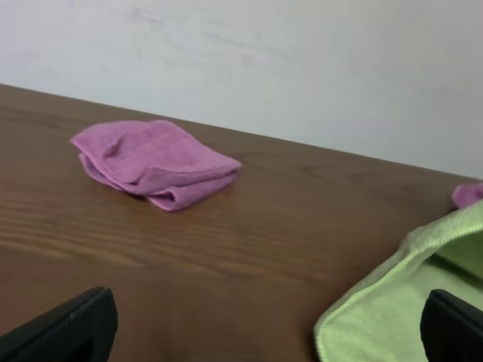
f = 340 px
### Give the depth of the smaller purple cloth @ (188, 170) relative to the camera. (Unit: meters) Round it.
0.40

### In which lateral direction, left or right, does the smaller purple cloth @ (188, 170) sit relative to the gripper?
left

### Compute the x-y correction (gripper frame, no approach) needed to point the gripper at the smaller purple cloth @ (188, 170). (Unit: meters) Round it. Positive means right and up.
[-0.09, -0.09]

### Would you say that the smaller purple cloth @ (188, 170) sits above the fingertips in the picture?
yes

